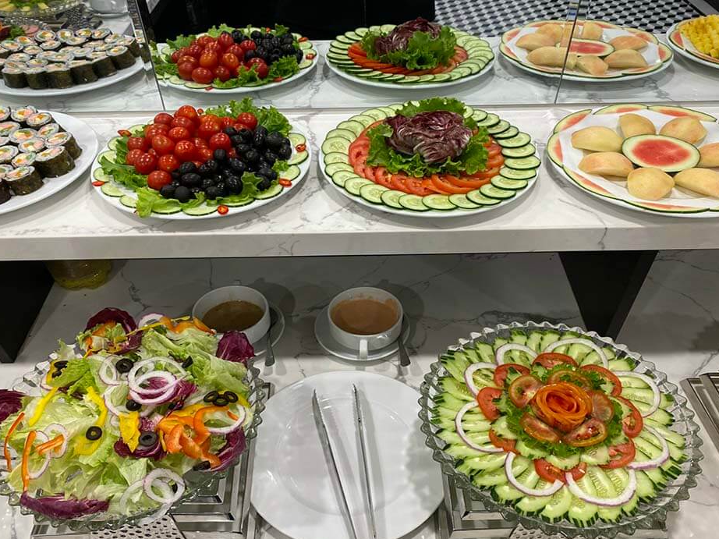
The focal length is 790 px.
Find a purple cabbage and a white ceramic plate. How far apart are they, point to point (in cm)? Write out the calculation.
Purple cabbage: at (62, 506), depth ≈ 94.2 cm
White ceramic plate: at (308, 469), depth ≈ 117.3 cm
Gap across the image ≈ 27.6 cm
Depth gap = 117.3 − 94.2 = 23.1 cm
Distance = √(gap across the image² + depth gap²) = √(27.6² + 23.1²) = 36.0 cm
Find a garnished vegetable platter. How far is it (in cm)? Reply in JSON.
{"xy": [122, 420], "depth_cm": 96.1}
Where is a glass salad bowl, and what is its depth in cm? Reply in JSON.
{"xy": [565, 526], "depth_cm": 92.5}
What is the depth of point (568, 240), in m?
1.17
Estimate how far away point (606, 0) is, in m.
1.55
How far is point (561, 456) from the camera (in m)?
0.96
